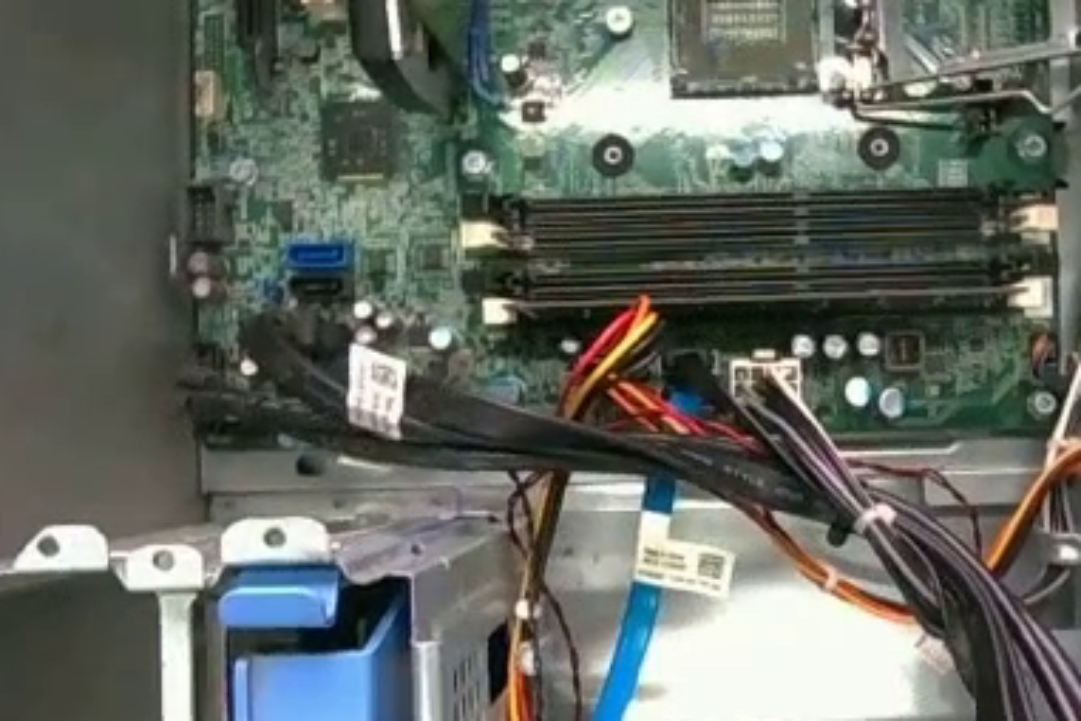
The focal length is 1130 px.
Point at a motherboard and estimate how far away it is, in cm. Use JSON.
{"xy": [597, 15], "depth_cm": 31.9}
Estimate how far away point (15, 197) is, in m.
0.22
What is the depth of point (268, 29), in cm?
31.3
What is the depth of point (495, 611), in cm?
24.7
